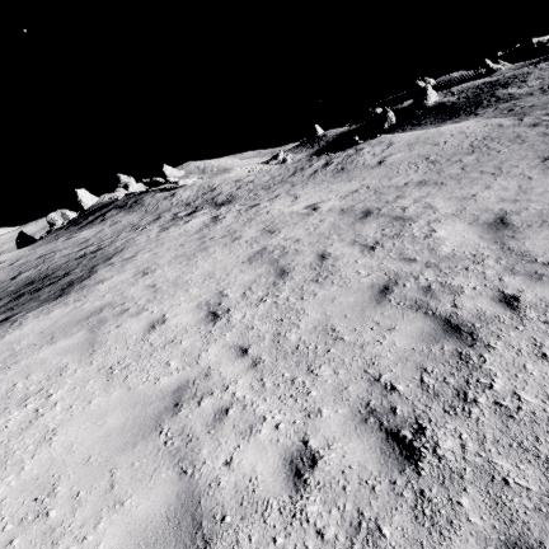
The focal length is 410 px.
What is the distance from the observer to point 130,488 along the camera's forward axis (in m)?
4.35

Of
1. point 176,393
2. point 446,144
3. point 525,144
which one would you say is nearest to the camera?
point 176,393

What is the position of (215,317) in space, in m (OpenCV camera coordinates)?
(-1.09, 0.76, 7.52)

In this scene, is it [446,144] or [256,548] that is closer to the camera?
[256,548]

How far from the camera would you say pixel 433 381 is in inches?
196

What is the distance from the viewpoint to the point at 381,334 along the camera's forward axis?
6088 mm

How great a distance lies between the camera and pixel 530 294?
20.7ft

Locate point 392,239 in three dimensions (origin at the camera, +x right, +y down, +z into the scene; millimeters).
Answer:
(2801, -858, 9697)

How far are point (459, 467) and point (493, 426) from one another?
25.3 inches

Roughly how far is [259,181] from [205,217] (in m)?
9.37

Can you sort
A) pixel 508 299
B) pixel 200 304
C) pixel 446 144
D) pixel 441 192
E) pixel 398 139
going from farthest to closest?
1. pixel 398 139
2. pixel 446 144
3. pixel 441 192
4. pixel 200 304
5. pixel 508 299

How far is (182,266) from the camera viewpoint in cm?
1090

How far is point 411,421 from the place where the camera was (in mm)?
4529

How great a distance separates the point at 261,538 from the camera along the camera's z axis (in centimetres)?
366

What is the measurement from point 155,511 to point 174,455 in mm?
637

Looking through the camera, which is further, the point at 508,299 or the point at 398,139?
the point at 398,139

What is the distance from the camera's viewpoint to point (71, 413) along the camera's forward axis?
558 centimetres

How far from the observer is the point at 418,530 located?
138 inches

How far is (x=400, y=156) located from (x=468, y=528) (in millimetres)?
20399

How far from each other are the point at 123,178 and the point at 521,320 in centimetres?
6093

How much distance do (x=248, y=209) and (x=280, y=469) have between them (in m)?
15.9

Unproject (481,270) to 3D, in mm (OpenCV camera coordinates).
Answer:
(3719, -99, 7364)
